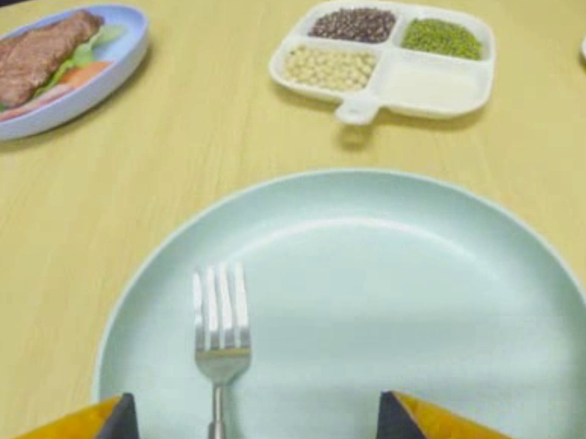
Q1. Which lies at the greater depth: the surface at x=554, y=362 or the surface at x=300, y=58?
A) the surface at x=554, y=362
B) the surface at x=300, y=58
A1. B

Q2. Can you tell me whether the surface at x=206, y=392 or the surface at x=44, y=47 is closer to the camera?
A) the surface at x=206, y=392
B) the surface at x=44, y=47
A2. A

Q3. the depth at the surface at x=143, y=112?
A) 0.682 m
B) 0.483 m
C) 0.241 m
D) 0.341 m
A3. D

Q4. How far away from the viewer does the surface at x=150, y=62 sit?
A) 0.253 m
B) 0.397 m
C) 0.161 m
D) 0.622 m
A4. B

Q5. how far away is the surface at x=121, y=99 from the camera in this shot
A) 0.163 m
B) 0.358 m
A5. B

Q6. Q: distance between the surface at x=300, y=58 and the surface at x=44, y=47?
A) 0.228 m
B) 0.631 m
C) 0.379 m
D) 0.137 m
A6. A

Q7. How far would I have to move to get from the surface at x=143, y=112 to the surface at x=206, y=392 in a straight line?
A) 0.115 m
B) 0.242 m
A7. B

